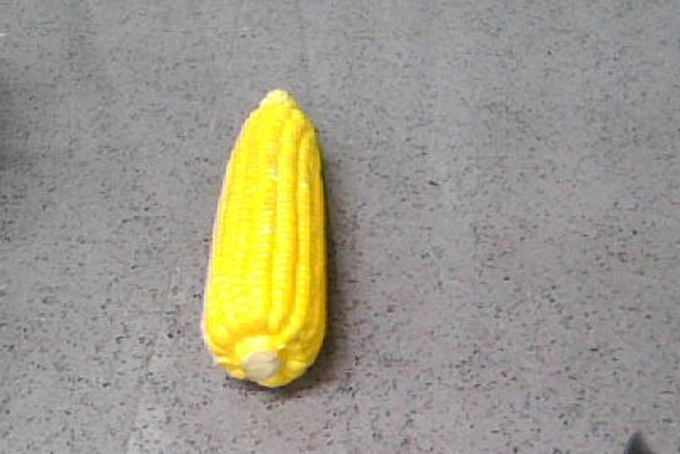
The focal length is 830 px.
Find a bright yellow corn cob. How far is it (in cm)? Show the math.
Position in the image: (266, 306)
Edge pixels: (213, 232), (323, 243)
Size in pixels = √((323 - 213)² + (243 - 232)²) = 111 px
True size ≈ 4.6 cm
Depth = focal length × true size / size in pixels = 830 × 4.6 / 111 = 34.4 cm
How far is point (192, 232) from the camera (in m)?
0.415
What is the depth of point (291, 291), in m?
0.322
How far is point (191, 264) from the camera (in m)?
0.399
